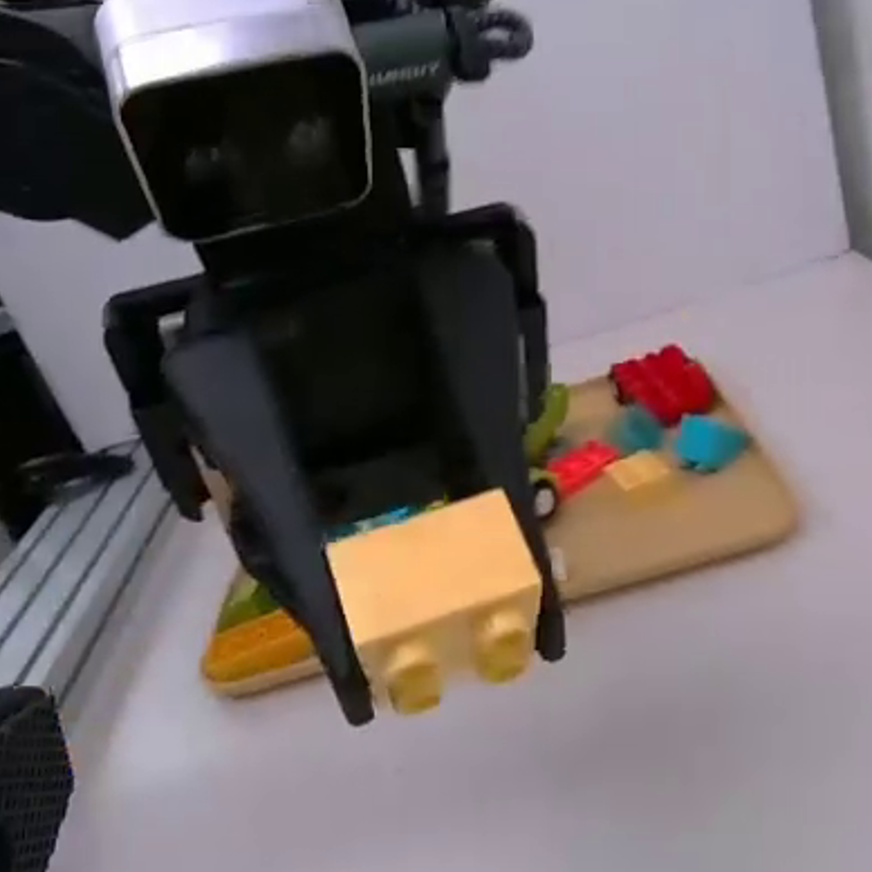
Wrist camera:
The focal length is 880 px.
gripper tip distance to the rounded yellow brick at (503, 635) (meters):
0.047
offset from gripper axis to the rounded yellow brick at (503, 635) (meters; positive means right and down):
0.002, 0.022
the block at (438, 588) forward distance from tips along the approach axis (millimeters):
45
